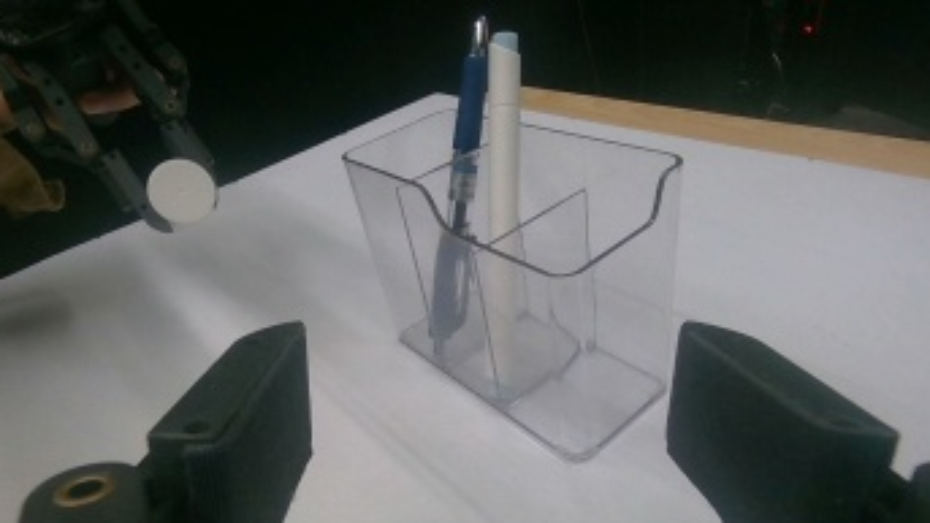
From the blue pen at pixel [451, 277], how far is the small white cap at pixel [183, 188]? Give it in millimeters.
138 mm

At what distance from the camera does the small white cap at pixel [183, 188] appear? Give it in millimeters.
272 mm

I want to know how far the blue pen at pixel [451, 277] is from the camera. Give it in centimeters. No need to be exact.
23 cm

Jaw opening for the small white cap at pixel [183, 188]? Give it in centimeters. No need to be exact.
3 cm

